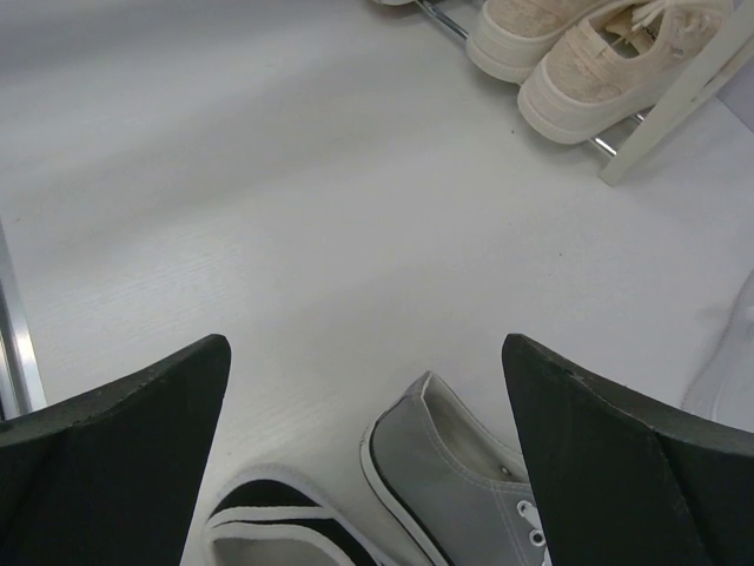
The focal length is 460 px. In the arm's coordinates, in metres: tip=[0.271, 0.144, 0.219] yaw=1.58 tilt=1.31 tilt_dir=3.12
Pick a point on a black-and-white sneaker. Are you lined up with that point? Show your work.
Black-and-white sneaker: pixel (271, 518)
Going straight down, the gripper lands at: (340, 434)
Offset right in the picture ≈ -0.037 m
Offset up in the picture ≈ -0.053 m
Picture right, in the arm's axes = (cos(yaw), sin(yaw)) = (cos(1.58), sin(1.58)) = (-0.009, 1.000)
Picture up, in the arm's axes = (-sin(yaw), cos(yaw)) = (-1.000, -0.009)
Move = offset right · picture right + offset up · picture up = -0.037 · (-0.009, 1.000) + (-0.053) · (-1.000, -0.009) = (0.053, -0.037) m
Target = tip + move = (0.271, 0.144) + (0.053, -0.037) = (0.324, 0.107) m
Length of the move = √(0.053² + (-0.037)²) = 0.065 m
Lined up (within 0.02 m)? 0.065 ≥ 0.02, so no
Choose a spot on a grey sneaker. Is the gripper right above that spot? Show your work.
Grey sneaker: pixel (456, 488)
Going straight down, the gripper lands at: (340, 434)
Offset right in the picture ≈ 0.066 m
Offset up in the picture ≈ -0.038 m
Picture right, in the arm's axes = (cos(yaw), sin(yaw)) = (cos(1.58), sin(1.58)) = (-0.009, 1.000)
Picture up, in the arm's axes = (-sin(yaw), cos(yaw)) = (-1.000, -0.009)
Move = offset right · picture right + offset up · picture up = 0.066 · (-0.009, 1.000) + (-0.038) · (-1.000, -0.009) = (0.037, 0.066) m
Target = tip + move = (0.271, 0.144) + (0.037, 0.066) = (0.308, 0.210) m
Length of the move = √(0.037² + 0.066²) = 0.076 m
Lined up (within 0.02 m)? 0.076 ≥ 0.02, so no
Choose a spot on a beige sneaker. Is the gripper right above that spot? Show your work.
Beige sneaker: pixel (614, 65)
Going straight down, the gripper lands at: (340, 434)
Offset right in the picture ≈ 0.201 m
Offset up in the picture ≈ 0.262 m
Picture right, in the arm's axes = (cos(yaw), sin(yaw)) = (cos(1.58), sin(1.58)) = (-0.009, 1.000)
Picture up, in the arm's axes = (-sin(yaw), cos(yaw)) = (-1.000, -0.009)
Move = offset right · picture right + offset up · picture up = 0.201 · (-0.009, 1.000) + 0.262 · (-1.000, -0.009) = (-0.264, 0.199) m
Target = tip + move = (0.271, 0.144) + (-0.264, 0.199) = (0.007, 0.343) m
Length of the move = √((-0.264)² + 0.199²) = 0.331 m
Lined up (within 0.02 m)? 0.331 ≥ 0.02, so no
